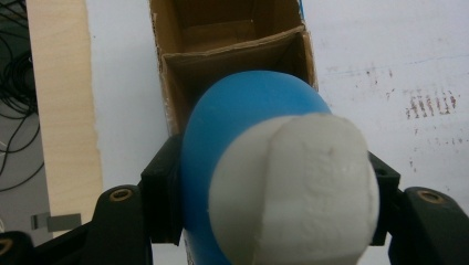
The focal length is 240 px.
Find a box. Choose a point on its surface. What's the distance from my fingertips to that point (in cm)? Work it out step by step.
Where the fingertips would meet: at (255, 148), depth ≈ 11.4 cm
Box: at (227, 36), depth ≈ 31.7 cm
Ahead = object depth - fingertip depth = 31.7 - 11.4 = 20.3 cm
Right of the fingertips ≈ -1.9 cm
Down from the fingertips ≈ -13.5 cm
Distance = sqrt(ahead^2 + right^2 + down^2) = sqrt(20.3^2 + (-1.9)^2 + (-13.5)^2) = 24.5 cm
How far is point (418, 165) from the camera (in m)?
0.324
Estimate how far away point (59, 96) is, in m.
0.329
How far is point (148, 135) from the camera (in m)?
0.318
